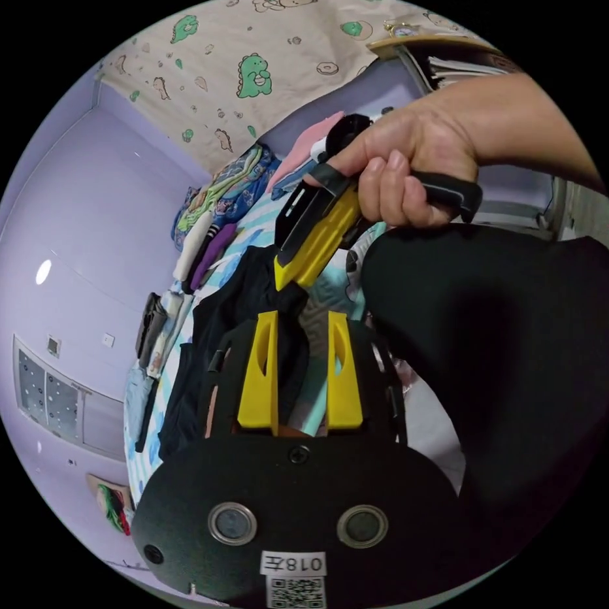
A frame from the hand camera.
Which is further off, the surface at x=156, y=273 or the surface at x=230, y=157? The surface at x=156, y=273
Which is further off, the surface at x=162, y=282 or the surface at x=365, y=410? The surface at x=162, y=282
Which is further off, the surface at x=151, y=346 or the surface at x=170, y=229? The surface at x=170, y=229
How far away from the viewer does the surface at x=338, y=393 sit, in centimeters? 7 cm
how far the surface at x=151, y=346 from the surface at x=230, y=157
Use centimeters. 147 cm
